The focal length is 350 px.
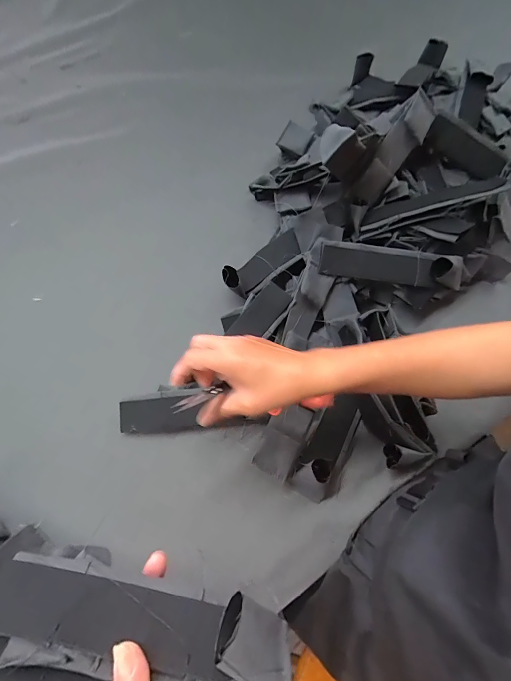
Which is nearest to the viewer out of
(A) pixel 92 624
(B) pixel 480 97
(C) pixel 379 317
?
(A) pixel 92 624

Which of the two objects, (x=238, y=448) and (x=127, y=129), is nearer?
(x=238, y=448)

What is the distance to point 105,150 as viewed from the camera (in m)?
0.580

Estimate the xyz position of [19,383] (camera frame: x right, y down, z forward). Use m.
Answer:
(-0.324, 0.058, 0.478)

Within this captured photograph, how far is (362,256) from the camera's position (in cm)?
46.2

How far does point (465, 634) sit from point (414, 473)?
0.863 ft

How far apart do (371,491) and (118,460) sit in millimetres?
309

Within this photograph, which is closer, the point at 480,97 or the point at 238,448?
the point at 238,448

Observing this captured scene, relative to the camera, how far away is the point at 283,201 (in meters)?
0.538

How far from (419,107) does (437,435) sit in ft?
1.477

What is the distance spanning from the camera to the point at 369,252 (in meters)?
0.463

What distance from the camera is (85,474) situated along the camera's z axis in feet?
1.360

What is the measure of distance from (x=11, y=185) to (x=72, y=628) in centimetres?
62.4

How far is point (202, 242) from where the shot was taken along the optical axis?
560 millimetres

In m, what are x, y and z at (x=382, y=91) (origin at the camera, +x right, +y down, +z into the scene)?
(0.236, -0.465, 0.648)

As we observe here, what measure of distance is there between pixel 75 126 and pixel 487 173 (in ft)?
2.245

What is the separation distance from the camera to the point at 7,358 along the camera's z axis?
0.487 metres

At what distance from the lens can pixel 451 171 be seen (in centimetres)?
55.2

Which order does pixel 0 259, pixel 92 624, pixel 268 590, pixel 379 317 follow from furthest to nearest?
pixel 0 259, pixel 379 317, pixel 268 590, pixel 92 624

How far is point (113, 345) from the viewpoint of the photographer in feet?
1.657

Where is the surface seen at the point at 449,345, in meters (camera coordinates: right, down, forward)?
(0.166, 0.004, 0.298)

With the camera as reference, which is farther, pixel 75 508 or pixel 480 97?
pixel 480 97

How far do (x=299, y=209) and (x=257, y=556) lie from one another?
46.7 centimetres
